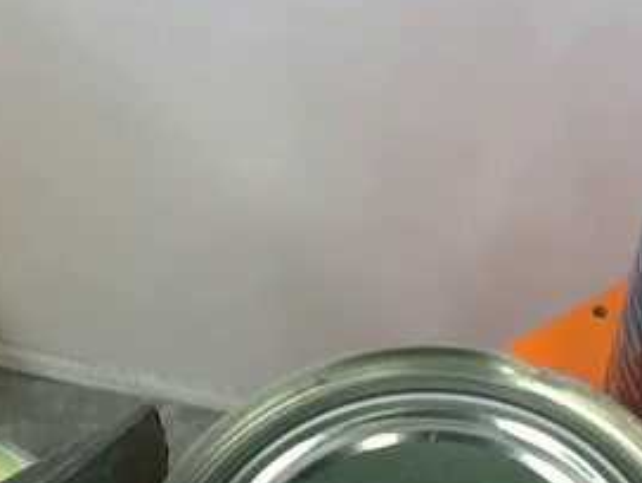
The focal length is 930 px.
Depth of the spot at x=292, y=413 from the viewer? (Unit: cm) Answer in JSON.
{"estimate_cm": 13.1}
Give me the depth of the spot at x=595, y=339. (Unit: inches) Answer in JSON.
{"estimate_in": 10.7}
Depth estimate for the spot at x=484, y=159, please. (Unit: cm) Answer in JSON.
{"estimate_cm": 43.4}
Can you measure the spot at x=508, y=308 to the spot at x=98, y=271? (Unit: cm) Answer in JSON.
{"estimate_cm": 26.0}
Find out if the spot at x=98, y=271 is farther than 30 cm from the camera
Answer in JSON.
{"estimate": true}
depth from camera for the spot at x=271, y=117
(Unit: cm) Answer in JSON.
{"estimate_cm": 45.3}
